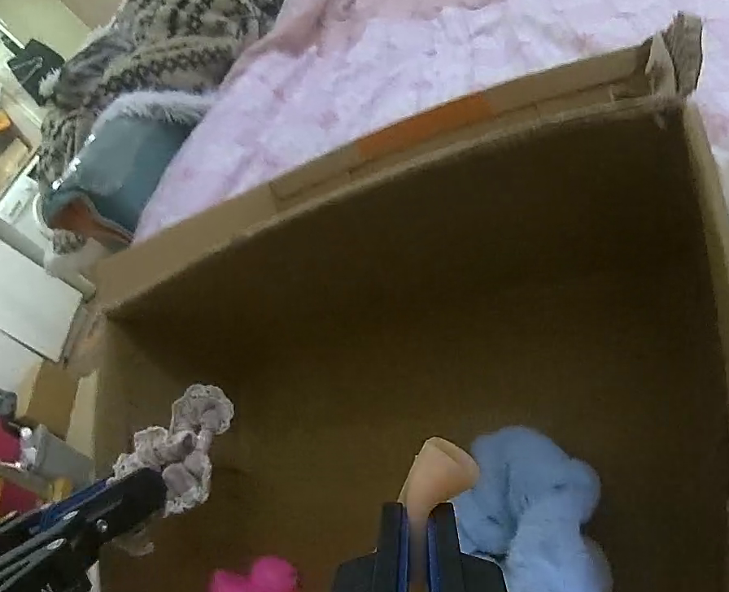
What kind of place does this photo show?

It looks like a bedroom, with a big open container right beside a bed.

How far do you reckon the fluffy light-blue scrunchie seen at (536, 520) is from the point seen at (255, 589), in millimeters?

Looks like 171 mm.

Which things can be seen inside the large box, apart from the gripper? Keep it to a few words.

Fluffy blue item, lacy mauve item, bright pink item, tan object

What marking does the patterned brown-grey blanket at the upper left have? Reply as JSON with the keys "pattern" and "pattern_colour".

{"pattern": "zigzags and diamonds", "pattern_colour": "dark"}

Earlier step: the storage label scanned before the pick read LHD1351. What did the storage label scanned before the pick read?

The storage label read LHD1351.

